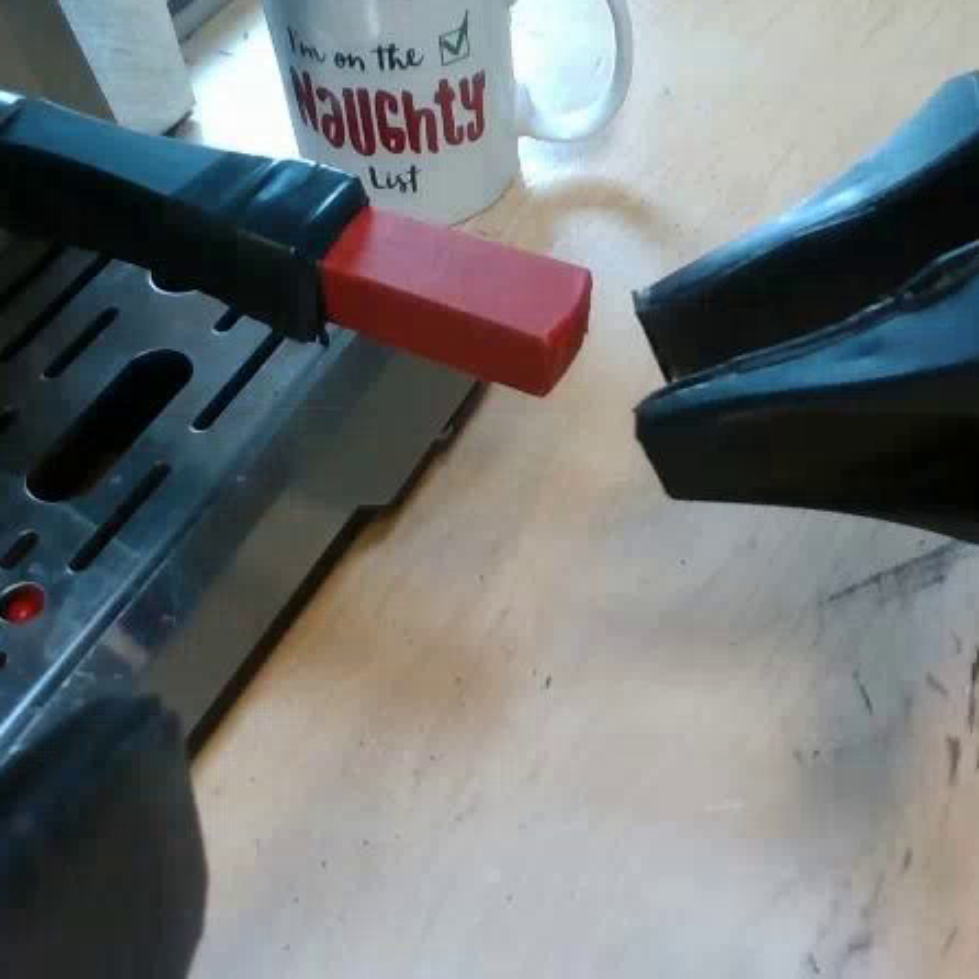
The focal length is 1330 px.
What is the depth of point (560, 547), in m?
0.390
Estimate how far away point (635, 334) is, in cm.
44.8
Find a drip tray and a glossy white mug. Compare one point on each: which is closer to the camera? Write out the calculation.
Drip tray: pixel (18, 431), depth ≈ 34.6 cm
Glossy white mug: pixel (402, 58), depth ≈ 42.8 cm
Depths: 34.6 < 42.8
Closer to the camera: drip tray
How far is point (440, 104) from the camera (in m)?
0.445
